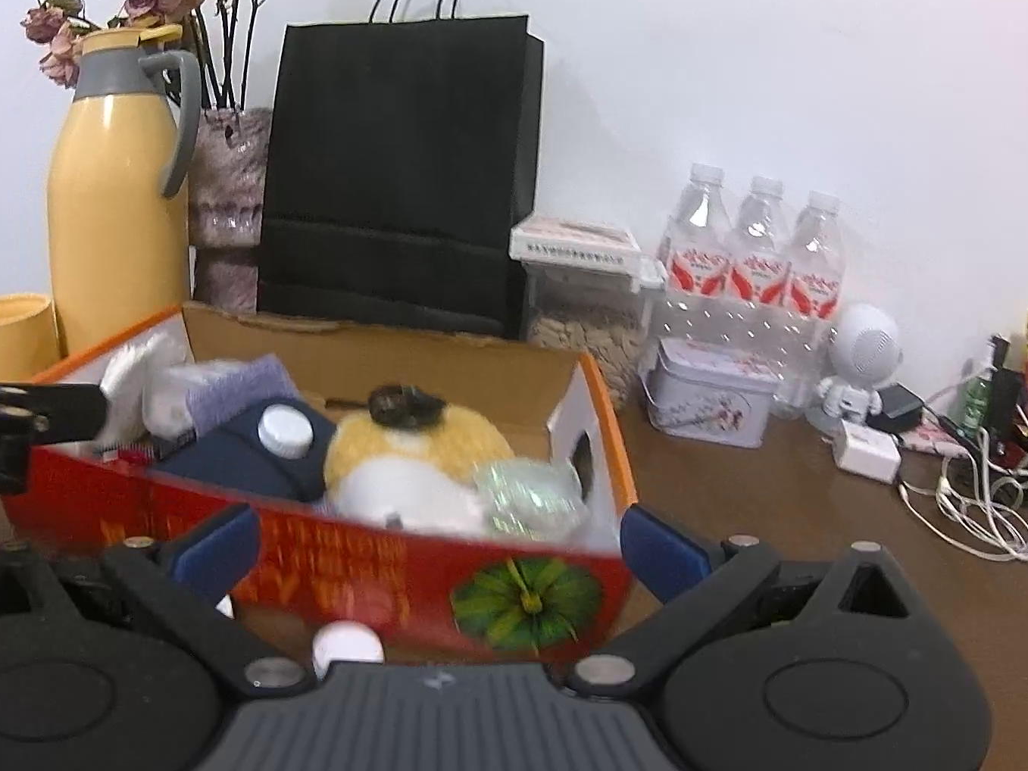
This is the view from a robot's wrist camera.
Which image direction, left or right, takes a centred tool away from the box at (323, 569)? right
To retreat from the box at (323, 569), should a gripper at the image's centre head right or left in the picture? right
Which side edge of the image, right or left, would the white bottle cap at (285, 432) reach if pushed sideways along the longest route out? right
